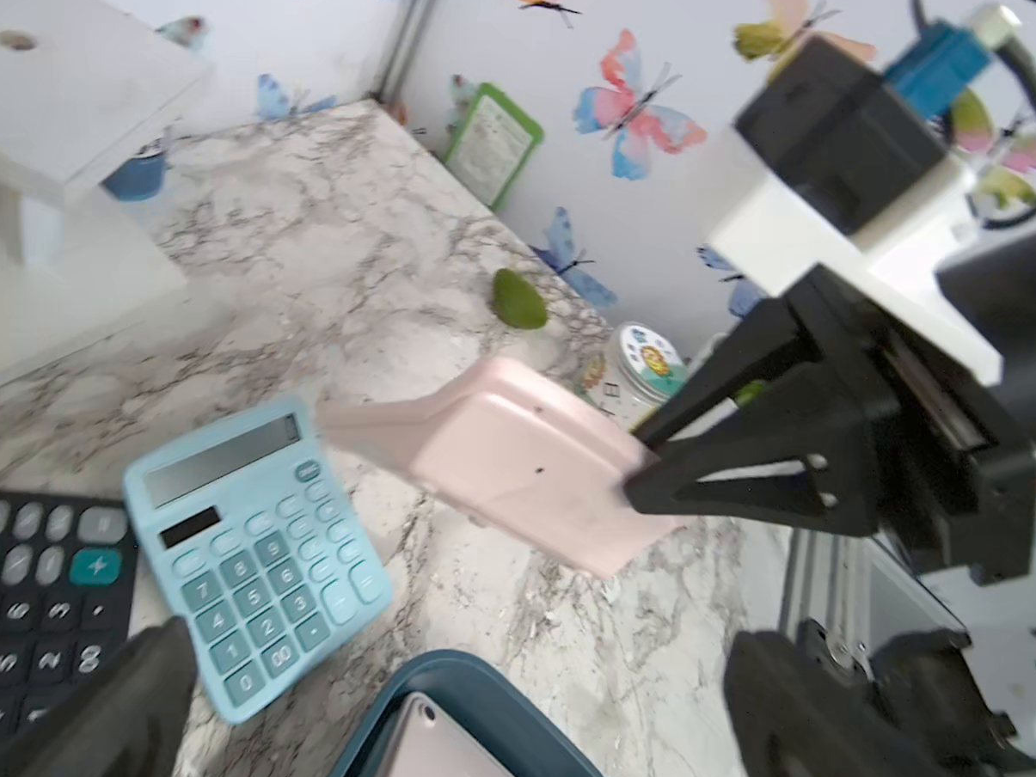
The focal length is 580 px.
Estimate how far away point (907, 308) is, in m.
0.13
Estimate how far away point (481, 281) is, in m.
0.65
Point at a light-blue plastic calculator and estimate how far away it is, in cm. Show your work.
Position in the image: (257, 549)
Opposite edges: (167, 599), (354, 513)
Apparent size = √((354 - 167)² + (599 - 513)²) = 206 px
Actual size ≈ 11.7 cm
Depth = focal length × actual size / apparent size = 580 × 11.7 / 206 = 32.9 cm
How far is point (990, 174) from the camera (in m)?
0.52
